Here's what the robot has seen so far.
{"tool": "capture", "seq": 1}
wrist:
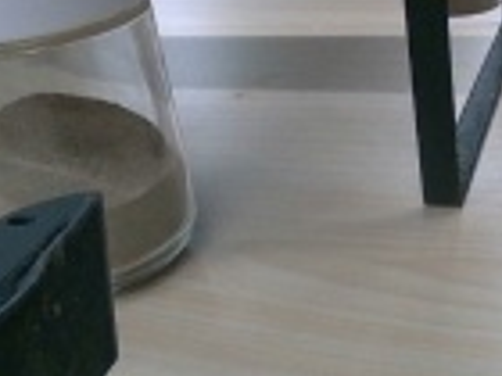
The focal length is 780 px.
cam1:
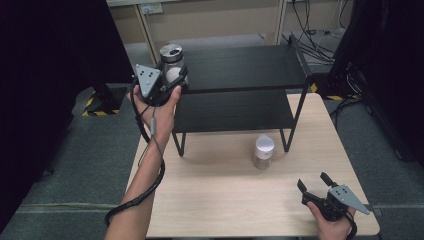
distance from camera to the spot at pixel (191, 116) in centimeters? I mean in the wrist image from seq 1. 43 cm, roughly.
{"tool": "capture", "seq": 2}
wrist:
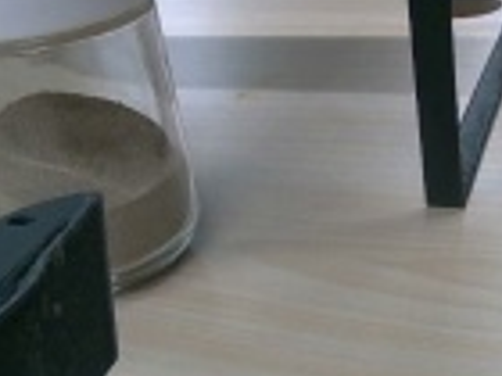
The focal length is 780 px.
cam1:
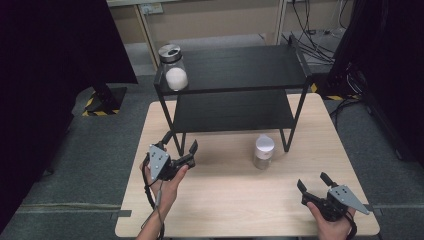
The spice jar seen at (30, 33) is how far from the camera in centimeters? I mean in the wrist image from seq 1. 25 cm.
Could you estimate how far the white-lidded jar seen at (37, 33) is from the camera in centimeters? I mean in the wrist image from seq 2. Its depth is about 25 cm.
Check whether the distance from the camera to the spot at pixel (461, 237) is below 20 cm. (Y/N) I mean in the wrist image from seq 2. N
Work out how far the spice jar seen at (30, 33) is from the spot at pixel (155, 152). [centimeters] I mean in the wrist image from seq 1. approx 6 cm
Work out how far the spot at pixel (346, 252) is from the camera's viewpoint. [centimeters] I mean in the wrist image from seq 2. The spot at pixel (346, 252) sits about 29 cm away.
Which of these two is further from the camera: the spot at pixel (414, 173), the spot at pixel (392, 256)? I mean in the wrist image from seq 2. The farther one is the spot at pixel (414, 173).
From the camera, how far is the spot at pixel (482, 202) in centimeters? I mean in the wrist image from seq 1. Around 31 cm.
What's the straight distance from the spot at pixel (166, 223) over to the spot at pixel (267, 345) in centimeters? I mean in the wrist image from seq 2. That's roughly 6 cm.
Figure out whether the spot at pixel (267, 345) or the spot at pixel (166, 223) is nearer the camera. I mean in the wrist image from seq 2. That would be the spot at pixel (267, 345).
